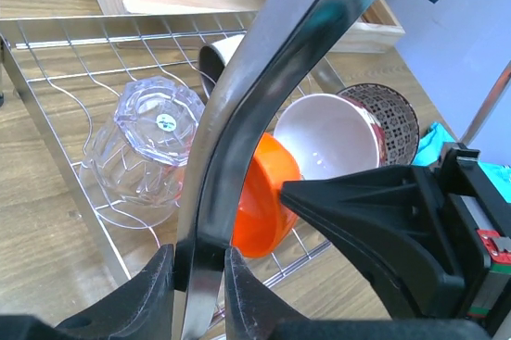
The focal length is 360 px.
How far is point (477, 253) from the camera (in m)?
0.14
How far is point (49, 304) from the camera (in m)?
0.28
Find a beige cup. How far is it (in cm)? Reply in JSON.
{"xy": [215, 56], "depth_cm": 38.4}
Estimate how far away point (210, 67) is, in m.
0.40
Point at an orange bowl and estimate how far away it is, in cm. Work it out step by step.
Pixel: (262, 222)
Opposite edges: (257, 257), (281, 146)
Span in the image = √((281 - 257)² + (257 - 146)²) = 114 px
Physical span ≈ 9.2 cm
Distance = focal length · physical span / span in the image = 360 · 9.2 / 114 = 29.1 cm
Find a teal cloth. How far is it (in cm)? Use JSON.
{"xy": [431, 144], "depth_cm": 57.1}
